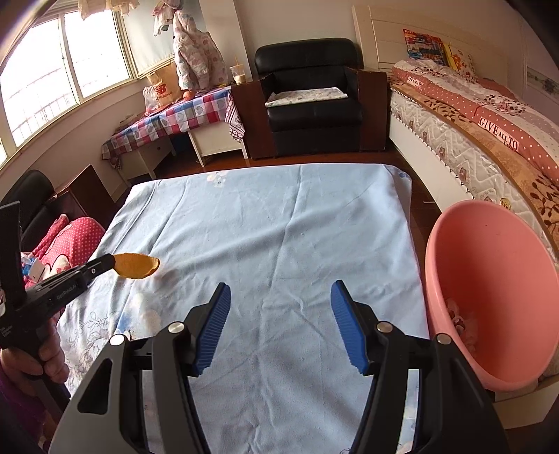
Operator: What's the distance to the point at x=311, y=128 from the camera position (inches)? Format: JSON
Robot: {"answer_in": 46.2}
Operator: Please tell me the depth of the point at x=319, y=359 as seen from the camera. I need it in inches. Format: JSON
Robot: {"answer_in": 5.9}
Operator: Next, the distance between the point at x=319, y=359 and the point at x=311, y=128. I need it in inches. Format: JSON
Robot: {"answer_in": 49.4}
